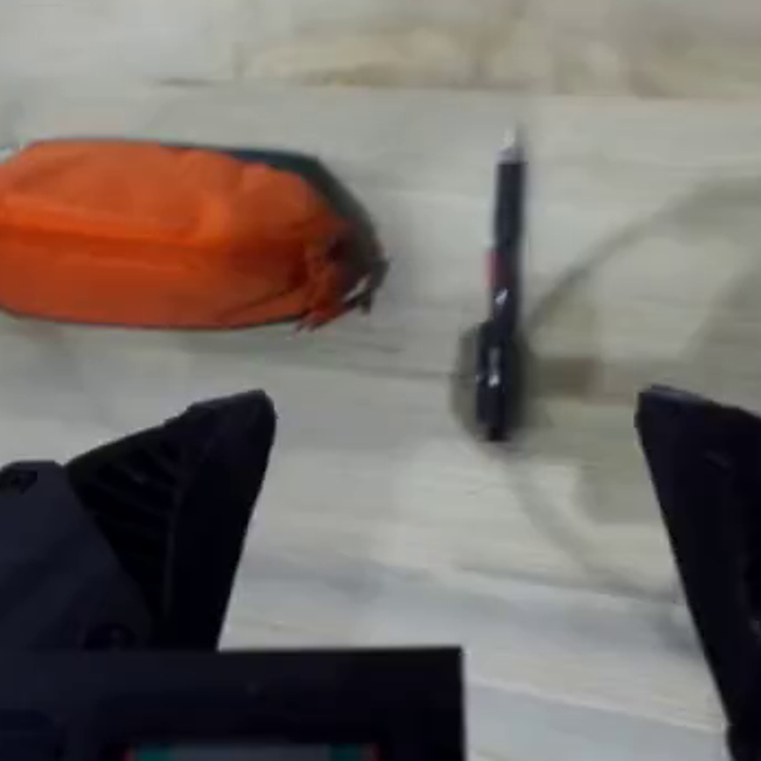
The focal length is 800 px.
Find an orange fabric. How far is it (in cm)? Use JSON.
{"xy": [121, 233], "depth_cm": 30.7}
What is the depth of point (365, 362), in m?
0.388
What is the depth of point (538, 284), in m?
0.365
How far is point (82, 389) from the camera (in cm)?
42.4
